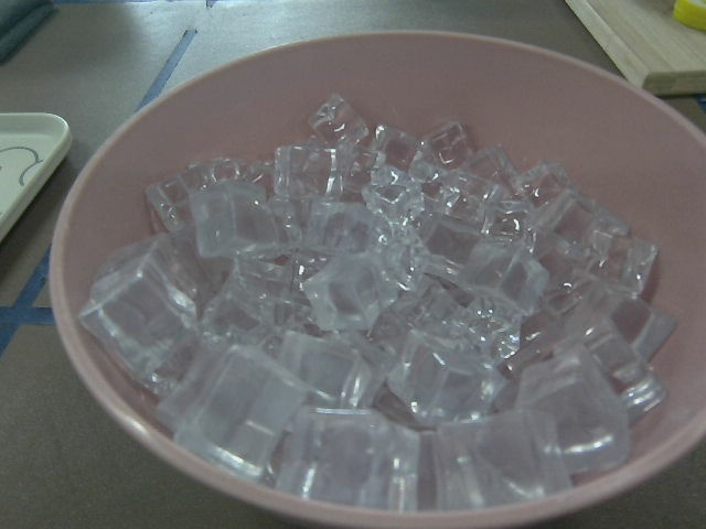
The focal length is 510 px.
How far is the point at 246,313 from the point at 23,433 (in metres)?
0.12

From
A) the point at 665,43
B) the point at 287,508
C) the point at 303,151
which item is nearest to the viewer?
the point at 287,508

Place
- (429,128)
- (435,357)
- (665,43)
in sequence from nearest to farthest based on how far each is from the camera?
(435,357)
(429,128)
(665,43)

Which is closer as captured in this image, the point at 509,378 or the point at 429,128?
the point at 509,378

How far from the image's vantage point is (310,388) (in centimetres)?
14.9

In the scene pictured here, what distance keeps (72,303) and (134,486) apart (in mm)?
92

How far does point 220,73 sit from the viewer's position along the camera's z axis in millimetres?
206

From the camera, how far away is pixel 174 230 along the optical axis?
18.5cm

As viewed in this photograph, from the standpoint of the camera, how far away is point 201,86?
0.20 meters

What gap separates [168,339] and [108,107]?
0.970ft

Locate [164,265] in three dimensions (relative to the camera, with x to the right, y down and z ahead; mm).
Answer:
(-60, -1, 164)

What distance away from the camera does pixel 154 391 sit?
14.5 centimetres

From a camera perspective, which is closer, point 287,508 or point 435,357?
point 287,508

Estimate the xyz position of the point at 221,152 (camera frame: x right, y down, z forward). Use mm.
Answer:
(-56, -49, 217)

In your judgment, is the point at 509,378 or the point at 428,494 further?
the point at 509,378

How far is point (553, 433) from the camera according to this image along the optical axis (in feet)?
0.42

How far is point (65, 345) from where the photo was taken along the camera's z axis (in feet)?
0.39

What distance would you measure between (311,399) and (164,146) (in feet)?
0.37

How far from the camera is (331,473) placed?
12.3 centimetres

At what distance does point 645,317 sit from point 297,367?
11.2cm

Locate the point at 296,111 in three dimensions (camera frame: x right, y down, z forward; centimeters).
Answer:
(-2.5, -6.9, 22.8)

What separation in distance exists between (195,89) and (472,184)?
11.6cm

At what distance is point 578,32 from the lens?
1.415ft
